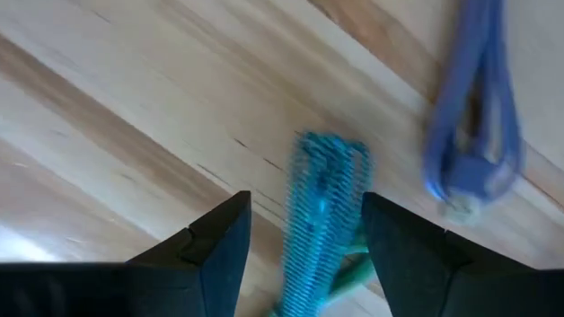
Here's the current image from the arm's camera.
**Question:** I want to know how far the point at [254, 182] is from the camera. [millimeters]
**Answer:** About 138 mm

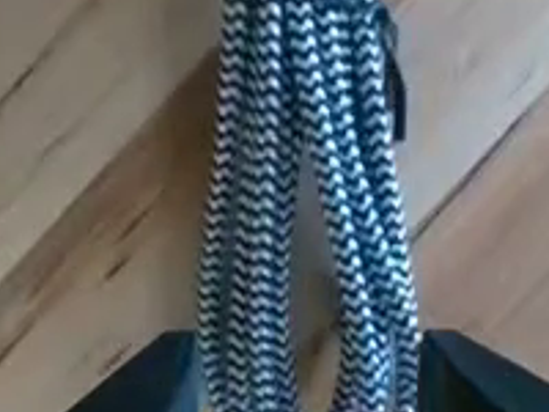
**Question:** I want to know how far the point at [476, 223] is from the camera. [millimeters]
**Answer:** About 148 mm

